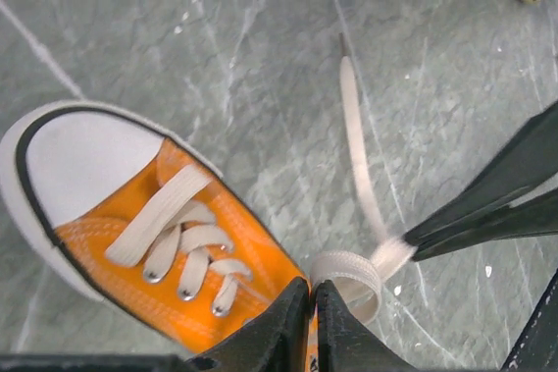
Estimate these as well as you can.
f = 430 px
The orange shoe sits 95 millimetres from the gripper's fingertips.
